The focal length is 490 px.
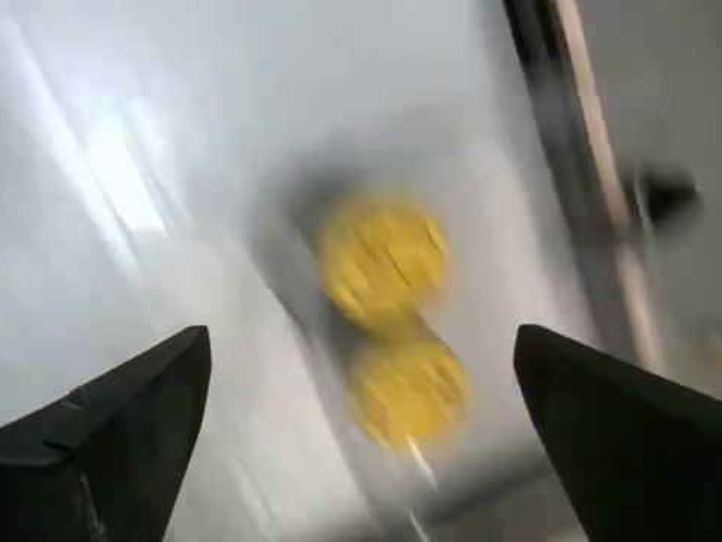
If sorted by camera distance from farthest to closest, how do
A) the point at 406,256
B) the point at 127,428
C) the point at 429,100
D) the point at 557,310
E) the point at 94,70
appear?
1. the point at 557,310
2. the point at 429,100
3. the point at 94,70
4. the point at 406,256
5. the point at 127,428

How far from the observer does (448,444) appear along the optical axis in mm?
349

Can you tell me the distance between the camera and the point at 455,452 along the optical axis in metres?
0.352

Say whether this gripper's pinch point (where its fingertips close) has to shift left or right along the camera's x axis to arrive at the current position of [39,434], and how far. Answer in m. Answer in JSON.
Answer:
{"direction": "left", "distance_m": 0.044}

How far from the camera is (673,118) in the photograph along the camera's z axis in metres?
0.309

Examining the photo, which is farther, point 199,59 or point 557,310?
point 557,310

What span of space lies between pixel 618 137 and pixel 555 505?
0.272m

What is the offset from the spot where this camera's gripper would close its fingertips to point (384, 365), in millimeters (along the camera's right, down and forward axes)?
(6, 20, 90)

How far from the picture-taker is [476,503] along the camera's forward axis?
0.366 meters

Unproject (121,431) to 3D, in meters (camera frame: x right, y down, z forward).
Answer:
(-0.033, 0.022, 0.065)

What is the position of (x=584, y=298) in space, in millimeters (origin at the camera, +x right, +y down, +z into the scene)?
(148, 19, 335)

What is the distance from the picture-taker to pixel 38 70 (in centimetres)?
23.2

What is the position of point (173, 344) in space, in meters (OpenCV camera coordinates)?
(-0.037, 0.014, 0.094)

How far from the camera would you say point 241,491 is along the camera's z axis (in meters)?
0.324

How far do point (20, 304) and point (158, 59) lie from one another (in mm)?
155

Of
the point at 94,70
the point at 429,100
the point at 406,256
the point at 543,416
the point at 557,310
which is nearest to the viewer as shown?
the point at 543,416

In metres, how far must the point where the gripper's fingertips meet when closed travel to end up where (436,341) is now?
0.100

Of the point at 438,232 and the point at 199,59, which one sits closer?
the point at 438,232

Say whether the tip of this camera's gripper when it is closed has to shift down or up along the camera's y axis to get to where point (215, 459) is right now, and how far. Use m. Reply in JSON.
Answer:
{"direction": "down", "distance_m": 0.105}

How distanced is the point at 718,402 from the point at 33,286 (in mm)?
298

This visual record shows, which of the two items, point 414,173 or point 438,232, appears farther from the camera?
point 414,173

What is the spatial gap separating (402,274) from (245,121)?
134 millimetres

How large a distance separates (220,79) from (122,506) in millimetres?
233

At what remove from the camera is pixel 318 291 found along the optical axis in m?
0.296

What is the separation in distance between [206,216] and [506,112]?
0.600ft

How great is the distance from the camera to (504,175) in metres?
0.301

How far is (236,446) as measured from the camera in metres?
0.314
